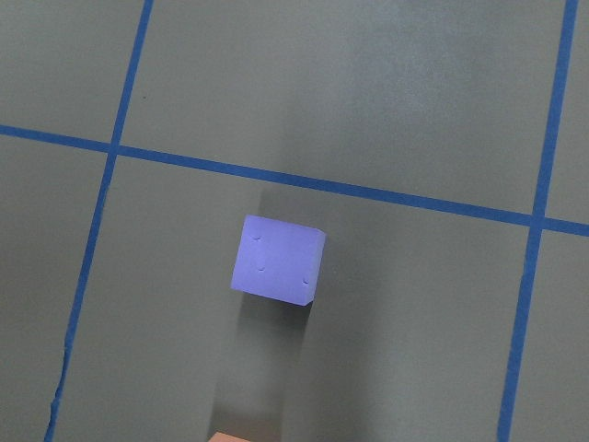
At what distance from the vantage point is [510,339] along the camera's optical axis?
0.357 m

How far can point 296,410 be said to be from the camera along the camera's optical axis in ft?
1.240

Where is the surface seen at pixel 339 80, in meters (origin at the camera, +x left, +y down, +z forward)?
(-0.042, -0.131, 0.402)

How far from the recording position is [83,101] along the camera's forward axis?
44.3cm

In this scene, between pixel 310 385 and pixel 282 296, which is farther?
pixel 310 385

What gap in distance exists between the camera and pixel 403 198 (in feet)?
1.253

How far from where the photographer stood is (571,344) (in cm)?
34.9

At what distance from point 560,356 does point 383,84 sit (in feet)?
0.917

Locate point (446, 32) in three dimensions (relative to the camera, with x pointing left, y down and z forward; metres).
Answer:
(-0.140, -0.172, 0.390)

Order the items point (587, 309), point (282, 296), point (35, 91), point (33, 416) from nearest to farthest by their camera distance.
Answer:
1. point (282, 296)
2. point (587, 309)
3. point (33, 416)
4. point (35, 91)

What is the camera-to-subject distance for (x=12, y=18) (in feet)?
1.532

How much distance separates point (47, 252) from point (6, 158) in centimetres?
11.4

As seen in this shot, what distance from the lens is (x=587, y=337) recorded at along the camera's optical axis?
0.348 meters

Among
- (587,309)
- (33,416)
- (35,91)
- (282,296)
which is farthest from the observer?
(35,91)

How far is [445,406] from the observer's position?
14.15 inches

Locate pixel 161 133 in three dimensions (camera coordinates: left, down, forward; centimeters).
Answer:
(13.3, -8.7, 42.5)

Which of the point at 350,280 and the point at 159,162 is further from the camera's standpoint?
the point at 159,162

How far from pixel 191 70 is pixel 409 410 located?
37.8 centimetres

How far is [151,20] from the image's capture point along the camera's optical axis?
43.9cm

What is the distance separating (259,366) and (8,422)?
264mm

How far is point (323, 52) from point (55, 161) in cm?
29.6

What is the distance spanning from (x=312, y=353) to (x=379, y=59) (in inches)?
10.94

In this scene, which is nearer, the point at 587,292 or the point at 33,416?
the point at 587,292
